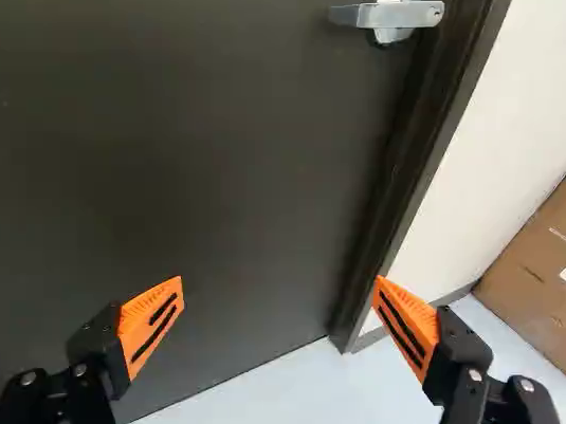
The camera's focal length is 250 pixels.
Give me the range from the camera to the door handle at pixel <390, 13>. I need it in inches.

Its depth is about 12.0in.

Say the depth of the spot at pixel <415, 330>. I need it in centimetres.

Roughly 12.9cm.

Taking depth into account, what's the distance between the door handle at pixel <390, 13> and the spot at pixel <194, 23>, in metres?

Straight line: 0.223m.

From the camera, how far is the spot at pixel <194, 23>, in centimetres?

28.4cm or so.

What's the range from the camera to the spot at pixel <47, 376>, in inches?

The depth is 3.8in.

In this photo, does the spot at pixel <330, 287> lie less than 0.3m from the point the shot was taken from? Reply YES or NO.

NO

